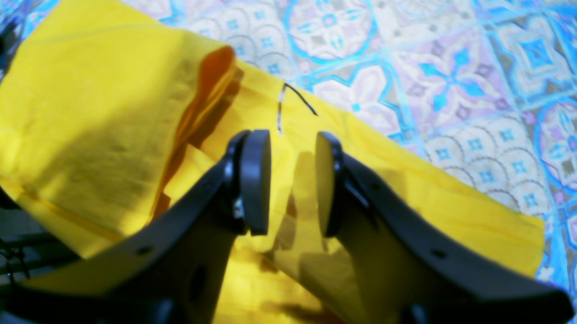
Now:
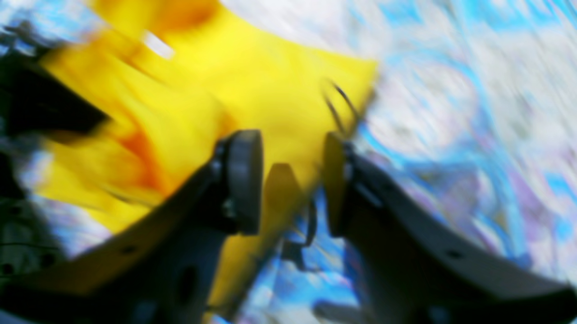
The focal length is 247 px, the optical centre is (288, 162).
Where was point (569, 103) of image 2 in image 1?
[434, 16]
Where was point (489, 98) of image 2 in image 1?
[383, 16]
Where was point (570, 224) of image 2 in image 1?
[440, 96]
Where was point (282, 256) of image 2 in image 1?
hidden
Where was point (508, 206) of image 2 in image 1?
[400, 89]
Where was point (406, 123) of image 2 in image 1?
[326, 38]
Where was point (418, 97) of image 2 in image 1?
[333, 18]
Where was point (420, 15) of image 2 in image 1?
out of view
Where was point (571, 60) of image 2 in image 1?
out of view
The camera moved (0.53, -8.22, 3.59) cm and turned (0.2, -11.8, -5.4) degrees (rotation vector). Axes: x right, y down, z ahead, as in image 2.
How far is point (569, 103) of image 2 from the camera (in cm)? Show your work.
In image 1: (434, 16)
Lens distortion: too large to triangulate
Depth by eye ≈ 16.3 cm
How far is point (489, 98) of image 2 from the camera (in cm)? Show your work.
In image 1: (383, 16)
Lens distortion: small
Without the rotation = (383, 16) rotated by (-0.2, 11.8, 5.4) degrees = (463, 13)
Parallax in y = 13 − 98 = -85 px
Pixels from centre = 13 − 162 = -149 px
Depth = (focal length × move down − pixels from centre × move ahead) ÷ parallax = (247 × (-8.22) − (-149) × 3.59) ÷ (-85) = (-2030.34 − (-534.91)) ÷ (-85) = -1495.43 ÷ (-85) = 17.6 cm
